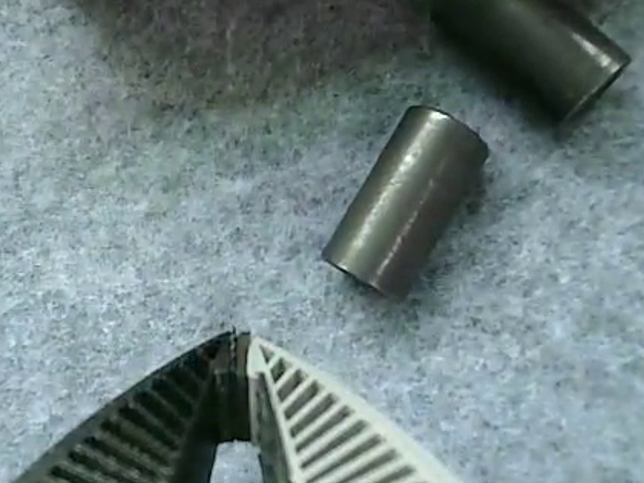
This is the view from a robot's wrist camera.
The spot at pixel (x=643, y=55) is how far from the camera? 0.134 metres
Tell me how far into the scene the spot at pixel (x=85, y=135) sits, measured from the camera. 0.138 metres
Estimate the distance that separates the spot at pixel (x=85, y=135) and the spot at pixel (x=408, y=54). 0.066 metres
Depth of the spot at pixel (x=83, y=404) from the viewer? 0.136 metres
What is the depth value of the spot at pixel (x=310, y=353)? 0.135 metres
